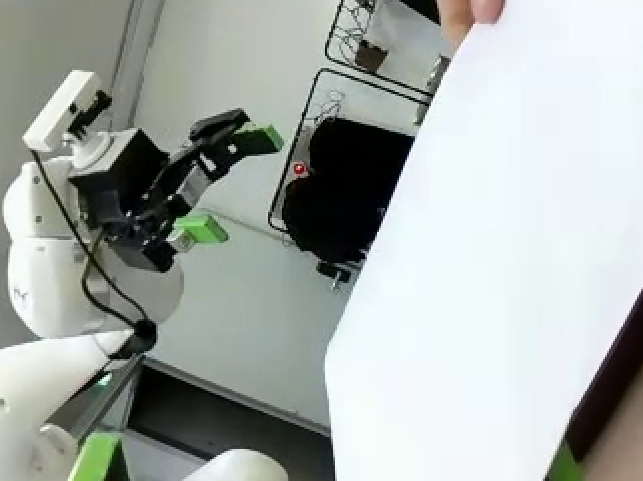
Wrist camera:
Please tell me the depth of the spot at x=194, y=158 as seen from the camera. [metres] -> That's 0.569m.
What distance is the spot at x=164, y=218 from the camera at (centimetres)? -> I'd estimate 56.0cm.
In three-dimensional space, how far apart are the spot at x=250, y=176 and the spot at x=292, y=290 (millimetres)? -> About 864mm, straight-line.
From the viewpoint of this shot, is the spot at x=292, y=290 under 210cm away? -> No.
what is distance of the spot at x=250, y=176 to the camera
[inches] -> It's 190.1in away.
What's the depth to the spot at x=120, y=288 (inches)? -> Roughly 25.6in from the viewpoint.
